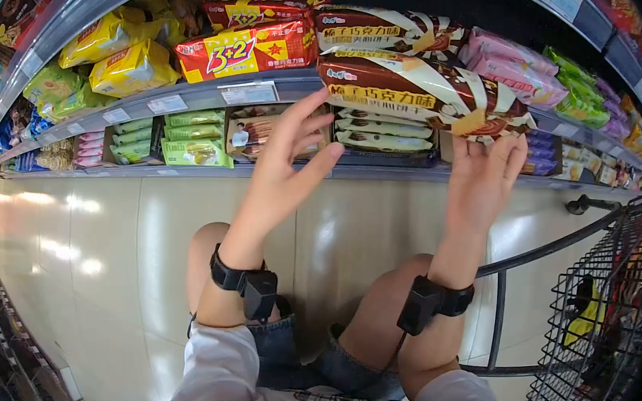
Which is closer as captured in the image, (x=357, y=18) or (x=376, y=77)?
(x=376, y=77)

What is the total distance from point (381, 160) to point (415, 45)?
0.30 meters

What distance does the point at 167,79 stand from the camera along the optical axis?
256 millimetres

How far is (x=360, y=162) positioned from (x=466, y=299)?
0.37m

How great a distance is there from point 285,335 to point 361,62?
0.44m

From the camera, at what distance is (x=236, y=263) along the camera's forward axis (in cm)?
24.1

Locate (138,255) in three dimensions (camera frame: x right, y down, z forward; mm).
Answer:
(-1961, 626, 2055)

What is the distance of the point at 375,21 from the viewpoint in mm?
221

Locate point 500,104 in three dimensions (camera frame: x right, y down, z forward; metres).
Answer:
(0.141, -0.072, 0.141)

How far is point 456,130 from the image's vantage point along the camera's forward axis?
187mm

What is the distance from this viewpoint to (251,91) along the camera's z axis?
295 mm

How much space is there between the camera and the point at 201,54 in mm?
229

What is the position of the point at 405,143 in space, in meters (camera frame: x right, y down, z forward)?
(0.168, -0.111, 0.455)

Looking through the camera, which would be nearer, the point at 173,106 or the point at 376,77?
the point at 376,77

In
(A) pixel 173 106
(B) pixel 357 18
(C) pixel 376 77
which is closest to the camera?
(C) pixel 376 77

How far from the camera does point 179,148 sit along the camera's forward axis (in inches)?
19.71

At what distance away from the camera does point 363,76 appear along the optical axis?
175 millimetres

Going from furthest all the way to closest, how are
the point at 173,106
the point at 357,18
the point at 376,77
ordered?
1. the point at 173,106
2. the point at 357,18
3. the point at 376,77

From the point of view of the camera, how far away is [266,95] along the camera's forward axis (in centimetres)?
30.8

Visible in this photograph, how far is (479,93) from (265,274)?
258 mm

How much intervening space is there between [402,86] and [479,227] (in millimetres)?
147

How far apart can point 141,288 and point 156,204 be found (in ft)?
4.70

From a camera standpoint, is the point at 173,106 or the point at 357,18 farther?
the point at 173,106
